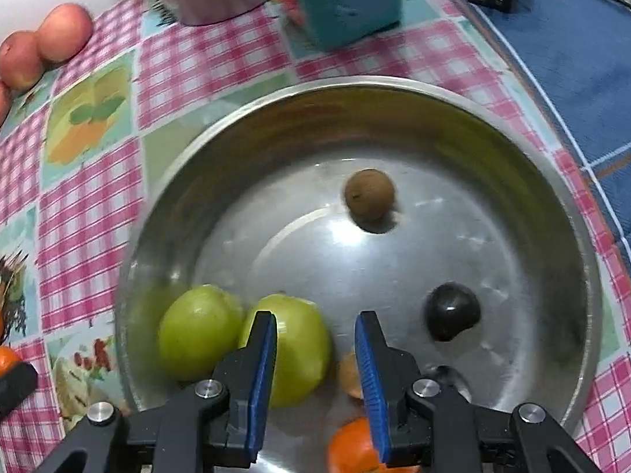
Estimate where the tangerine is relative to the camera in 3D, returning x, y, z in metres with axes x forward, y left, z up.
Answer:
(0.118, -0.022, -0.090)
